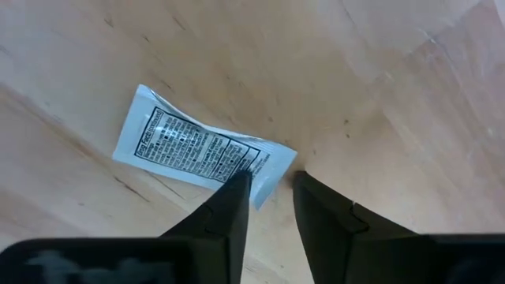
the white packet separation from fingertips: 3.8cm
